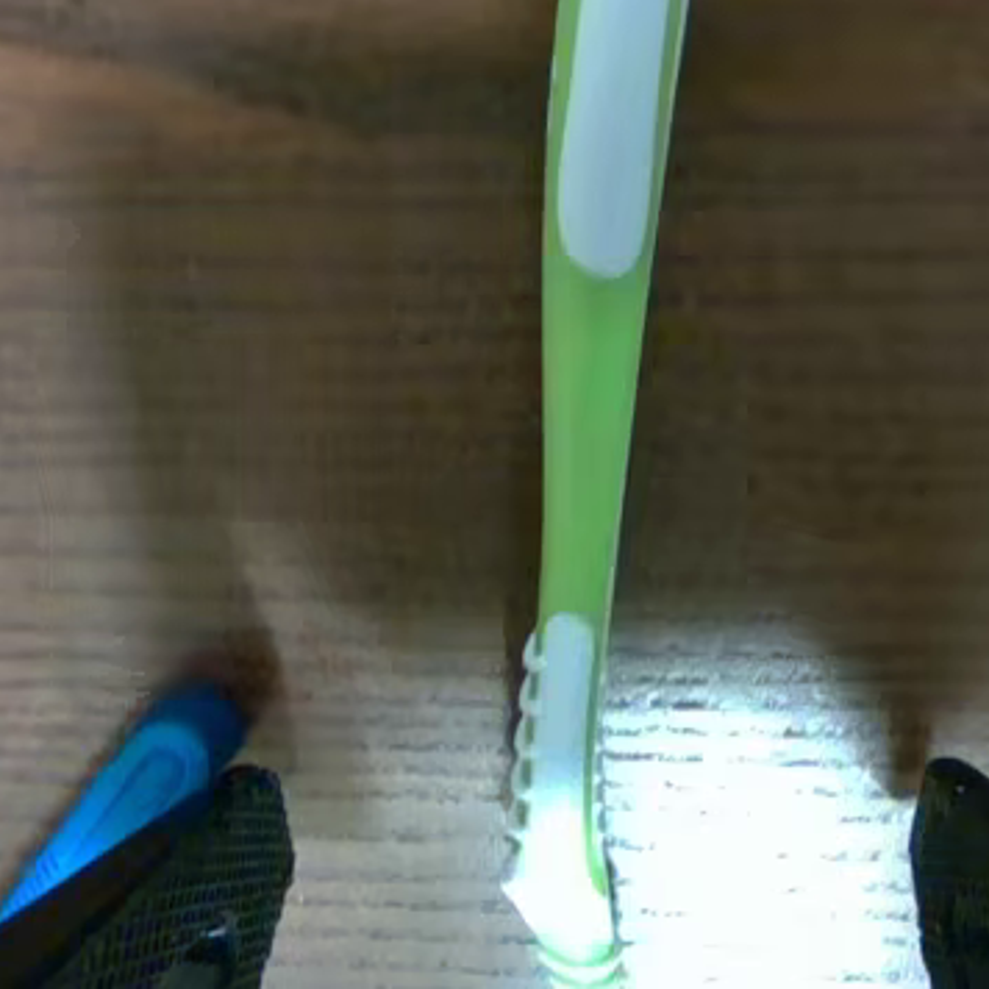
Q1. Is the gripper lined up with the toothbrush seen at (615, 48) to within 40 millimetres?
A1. No.

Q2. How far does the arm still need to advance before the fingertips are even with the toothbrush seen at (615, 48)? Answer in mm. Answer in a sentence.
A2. Along the tool axis, the toothbrush seen at (615, 48) sits beyond the tool tip by 13 millimetres.

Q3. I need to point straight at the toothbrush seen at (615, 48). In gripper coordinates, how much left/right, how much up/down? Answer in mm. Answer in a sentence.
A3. The in-plane displacement from the gripper axis to the toothbrush seen at (615, 48) amounts to 4 millimetres to the right and 72 millimetres up.

